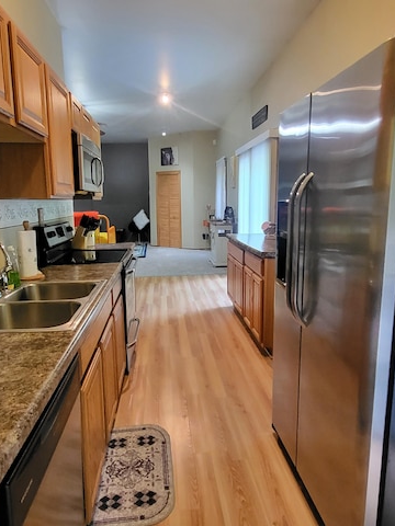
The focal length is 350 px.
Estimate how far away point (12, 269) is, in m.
1.938
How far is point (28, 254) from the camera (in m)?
2.053
